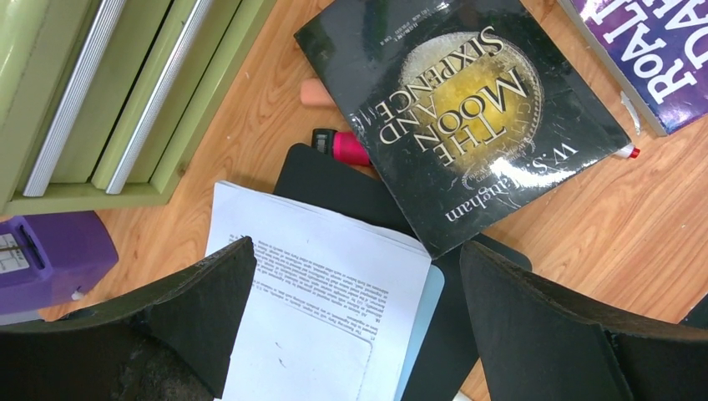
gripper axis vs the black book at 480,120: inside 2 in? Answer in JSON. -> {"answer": false}
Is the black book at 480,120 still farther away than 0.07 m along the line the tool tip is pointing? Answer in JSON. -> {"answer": true}
